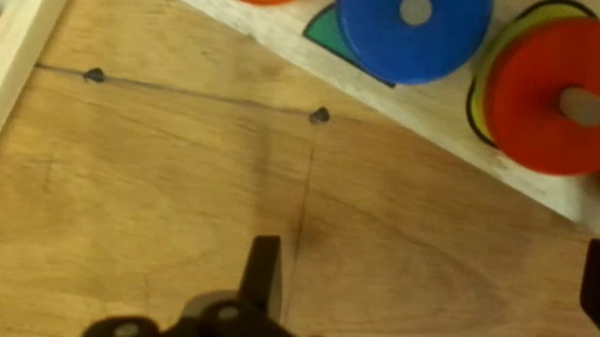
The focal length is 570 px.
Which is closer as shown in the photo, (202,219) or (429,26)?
(429,26)

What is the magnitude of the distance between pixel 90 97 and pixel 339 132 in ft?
0.251

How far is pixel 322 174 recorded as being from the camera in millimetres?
174

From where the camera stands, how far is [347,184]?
0.571 feet

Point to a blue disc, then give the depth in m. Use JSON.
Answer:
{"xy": [407, 48], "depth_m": 0.141}

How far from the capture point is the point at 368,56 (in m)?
0.143

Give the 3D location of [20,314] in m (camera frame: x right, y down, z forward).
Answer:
(-0.097, 0.051, 0.200)

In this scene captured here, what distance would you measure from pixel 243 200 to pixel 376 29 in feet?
0.229

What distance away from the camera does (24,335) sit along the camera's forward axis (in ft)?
0.665

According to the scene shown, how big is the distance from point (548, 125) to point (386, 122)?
0.153 ft

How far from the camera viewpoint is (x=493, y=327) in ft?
0.594

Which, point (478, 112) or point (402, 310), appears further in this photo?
point (402, 310)

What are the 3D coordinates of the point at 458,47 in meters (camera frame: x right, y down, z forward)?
(0.039, -0.030, 0.140)

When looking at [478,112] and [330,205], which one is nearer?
[478,112]

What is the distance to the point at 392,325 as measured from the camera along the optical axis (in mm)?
185

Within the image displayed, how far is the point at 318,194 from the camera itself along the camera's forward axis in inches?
6.93

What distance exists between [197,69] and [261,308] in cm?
7.9

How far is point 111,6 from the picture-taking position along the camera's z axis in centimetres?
16.8

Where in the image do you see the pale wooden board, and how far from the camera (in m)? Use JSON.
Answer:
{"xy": [434, 114], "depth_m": 0.159}
